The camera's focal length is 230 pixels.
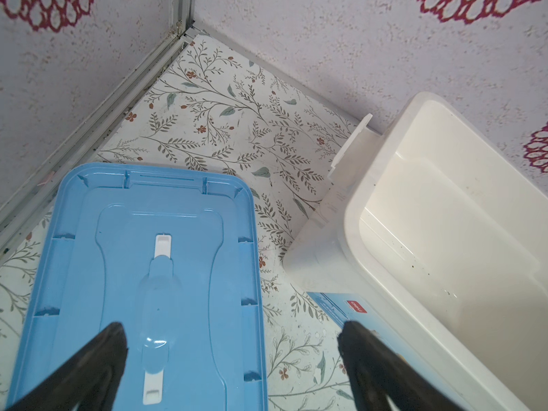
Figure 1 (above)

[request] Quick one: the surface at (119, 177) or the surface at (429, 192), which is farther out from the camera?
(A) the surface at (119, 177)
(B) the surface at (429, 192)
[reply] (B) the surface at (429, 192)
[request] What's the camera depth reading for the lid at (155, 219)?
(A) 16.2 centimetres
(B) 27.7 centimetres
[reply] (B) 27.7 centimetres
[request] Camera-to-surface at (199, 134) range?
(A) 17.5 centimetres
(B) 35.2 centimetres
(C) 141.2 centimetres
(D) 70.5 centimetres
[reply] (B) 35.2 centimetres
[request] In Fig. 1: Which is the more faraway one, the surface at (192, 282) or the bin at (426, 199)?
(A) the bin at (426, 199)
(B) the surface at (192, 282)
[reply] (A) the bin at (426, 199)
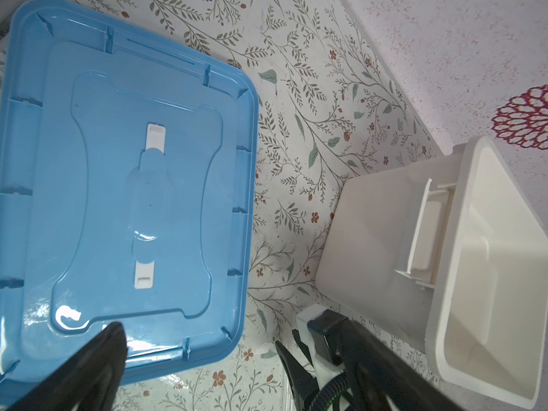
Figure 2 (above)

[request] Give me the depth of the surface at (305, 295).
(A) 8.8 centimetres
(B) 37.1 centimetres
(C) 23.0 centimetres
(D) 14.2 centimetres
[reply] (B) 37.1 centimetres
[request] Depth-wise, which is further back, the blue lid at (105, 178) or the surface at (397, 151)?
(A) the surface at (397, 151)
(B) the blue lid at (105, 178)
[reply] (A) the surface at (397, 151)
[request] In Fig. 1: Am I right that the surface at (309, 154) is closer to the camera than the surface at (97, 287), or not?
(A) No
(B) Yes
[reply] (A) No
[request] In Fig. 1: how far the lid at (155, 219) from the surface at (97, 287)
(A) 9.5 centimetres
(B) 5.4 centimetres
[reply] (A) 9.5 centimetres
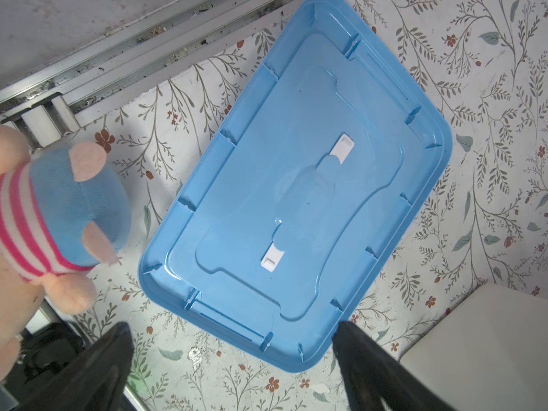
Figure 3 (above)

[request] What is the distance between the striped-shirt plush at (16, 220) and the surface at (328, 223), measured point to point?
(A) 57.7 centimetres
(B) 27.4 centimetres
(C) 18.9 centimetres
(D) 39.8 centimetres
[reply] (B) 27.4 centimetres
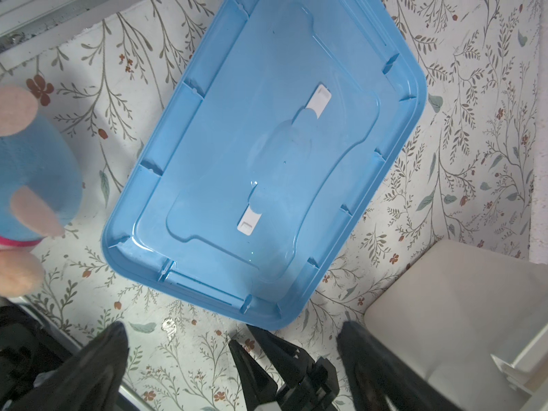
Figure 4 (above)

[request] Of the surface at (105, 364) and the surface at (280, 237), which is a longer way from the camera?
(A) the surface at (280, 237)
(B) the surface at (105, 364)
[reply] (A) the surface at (280, 237)
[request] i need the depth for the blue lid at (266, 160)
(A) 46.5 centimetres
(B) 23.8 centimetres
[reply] (B) 23.8 centimetres
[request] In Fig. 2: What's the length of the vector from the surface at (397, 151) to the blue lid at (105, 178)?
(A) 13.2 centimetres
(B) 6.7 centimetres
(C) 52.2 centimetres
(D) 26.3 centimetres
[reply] (C) 52.2 centimetres
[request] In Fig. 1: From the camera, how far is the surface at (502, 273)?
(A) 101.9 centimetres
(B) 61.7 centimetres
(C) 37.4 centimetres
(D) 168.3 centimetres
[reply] (C) 37.4 centimetres
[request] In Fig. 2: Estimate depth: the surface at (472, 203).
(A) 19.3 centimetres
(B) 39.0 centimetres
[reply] (B) 39.0 centimetres
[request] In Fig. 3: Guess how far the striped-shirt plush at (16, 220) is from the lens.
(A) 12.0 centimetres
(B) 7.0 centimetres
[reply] (A) 12.0 centimetres
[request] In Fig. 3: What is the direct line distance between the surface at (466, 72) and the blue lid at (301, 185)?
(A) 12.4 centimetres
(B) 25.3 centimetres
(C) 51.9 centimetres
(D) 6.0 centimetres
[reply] (B) 25.3 centimetres
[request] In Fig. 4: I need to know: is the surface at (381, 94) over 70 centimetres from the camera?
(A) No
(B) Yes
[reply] (A) No
